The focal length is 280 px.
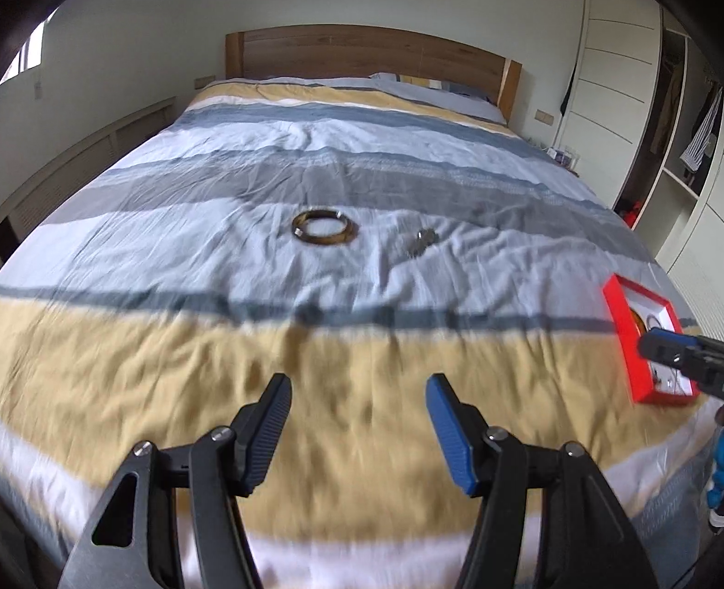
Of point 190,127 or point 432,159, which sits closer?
point 432,159

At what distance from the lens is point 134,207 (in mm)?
349

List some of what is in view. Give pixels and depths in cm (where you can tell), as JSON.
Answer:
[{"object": "brown bangle", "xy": [324, 227]}, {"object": "white wardrobe", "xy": [617, 63]}, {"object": "striped duvet", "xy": [364, 155], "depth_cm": 54.6}, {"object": "red tray", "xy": [617, 316]}, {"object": "wooden headboard", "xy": [364, 49]}]

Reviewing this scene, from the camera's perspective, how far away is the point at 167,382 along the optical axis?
0.176m

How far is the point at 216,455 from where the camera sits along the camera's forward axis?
6.1 centimetres

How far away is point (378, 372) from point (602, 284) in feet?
1.361

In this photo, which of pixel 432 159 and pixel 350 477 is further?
pixel 432 159

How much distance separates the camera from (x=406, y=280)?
0.289m

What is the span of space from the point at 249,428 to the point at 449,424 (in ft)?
0.215

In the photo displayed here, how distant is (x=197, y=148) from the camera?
55.6 cm

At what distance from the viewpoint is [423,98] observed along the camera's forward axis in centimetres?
119.5

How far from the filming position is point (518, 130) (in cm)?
156.8

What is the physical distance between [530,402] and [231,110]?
1.291 m

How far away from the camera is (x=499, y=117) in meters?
1.233

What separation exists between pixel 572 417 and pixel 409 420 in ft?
0.551

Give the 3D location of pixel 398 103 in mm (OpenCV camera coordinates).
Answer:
(169, -886, 1093)

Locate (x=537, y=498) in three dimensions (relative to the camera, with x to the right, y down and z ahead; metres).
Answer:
(0.134, 0.153, 0.141)

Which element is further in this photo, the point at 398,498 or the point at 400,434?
the point at 400,434
